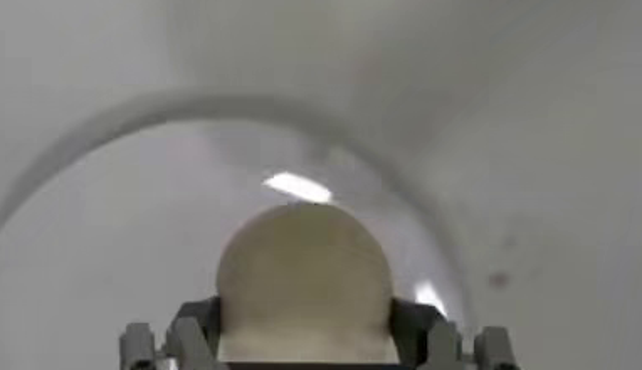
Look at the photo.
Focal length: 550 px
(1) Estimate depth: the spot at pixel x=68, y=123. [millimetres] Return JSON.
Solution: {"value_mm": 327}
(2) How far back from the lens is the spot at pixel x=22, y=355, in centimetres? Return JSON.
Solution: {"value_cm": 31}
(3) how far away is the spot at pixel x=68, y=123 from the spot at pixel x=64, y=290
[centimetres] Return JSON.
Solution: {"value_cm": 10}
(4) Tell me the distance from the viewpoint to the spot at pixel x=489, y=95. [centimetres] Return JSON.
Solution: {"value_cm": 40}
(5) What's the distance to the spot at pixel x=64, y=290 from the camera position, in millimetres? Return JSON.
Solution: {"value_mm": 320}
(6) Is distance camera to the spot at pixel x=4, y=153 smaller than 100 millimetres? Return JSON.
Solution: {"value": false}
